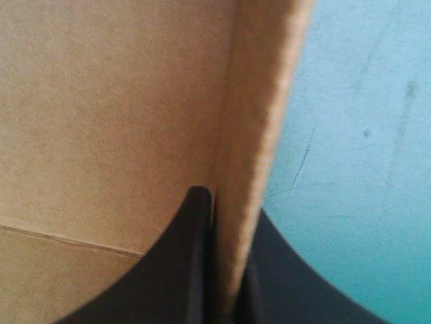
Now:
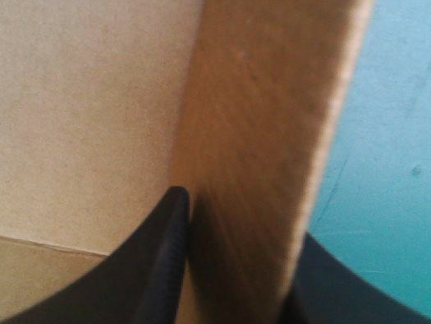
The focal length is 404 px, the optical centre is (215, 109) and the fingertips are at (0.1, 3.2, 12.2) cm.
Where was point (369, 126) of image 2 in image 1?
[330, 101]
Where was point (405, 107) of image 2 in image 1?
[355, 86]
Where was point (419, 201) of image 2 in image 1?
[370, 156]
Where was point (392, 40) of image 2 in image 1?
[341, 39]
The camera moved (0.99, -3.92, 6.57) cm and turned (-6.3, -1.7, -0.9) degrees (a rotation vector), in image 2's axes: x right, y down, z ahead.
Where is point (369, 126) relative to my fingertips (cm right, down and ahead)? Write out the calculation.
Same point in image 1: (330, 101)
Lens distortion: small
Corrected for the turn = (330, 101) rotated by (6.3, 1.7, 0.9) degrees = (345, 58)
Disparity in y = 58 − 126 = -68 px
Pixels from centre = 58 − 109 = -51 px
Depth = (focal length × move down − pixels from centre × move ahead) ÷ disparity = (404 × (-3.92) − (-51) × 6.57) ÷ (-68) = (-1583.68 − (-335.07)) ÷ (-68) = -1248.61 ÷ (-68) = 18.4 cm
Right of the camera = (x − centre x) × depth ÷ focal length = (369 − 215) × 18.4 ÷ 404 = 7.0 cm
Down from the camera = (y − centre y) × depth ÷ focal length = (126 − 109) × 18.4 ÷ 404 = 0.8 cm
Offset = (right, down, depth) − fingertips = (7.0, 0.8, 18.4) − (0.1, 3.2, 12.2) = (6.9, -2.4, 6.2) cm
Would the fingertips close on that exact spot? no
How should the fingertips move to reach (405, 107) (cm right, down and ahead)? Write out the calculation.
Same point in image 1: (355, 86)
Lens distortion: small
Corrected for the turn = (355, 86) rotated by (6.3, 1.7, 0.9) degrees = (371, 43)
Disparity in y = 43 − 107 = -64 px
Pixels from centre = 43 − 109 = -66 px
Depth = (focal length × move down − pixels from centre × move ahead) ÷ disparity = (404 × (-3.92) − (-66) × 6.57) ÷ (-64) = (-1583.68 − (-433.62)) ÷ (-64) = -1150.06 ÷ (-64) = 18.0 cm
Right of the camera = (x − centre x) × depth ÷ focal length = (405 − 215) × 18.0 ÷ 404 = 8.5 cm
Down from the camera = (y − centre y) × depth ÷ focal length = (107 − 109) × 18.0 ÷ 404 = -0.1 cm
Offset = (right, down, depth) − fingertips = (8.5, -0.1, 18.0) − (0.1, 3.2, 12.2) = (8.4, -3.3, 5.8) cm
Would the fingertips close on that exact spot? no
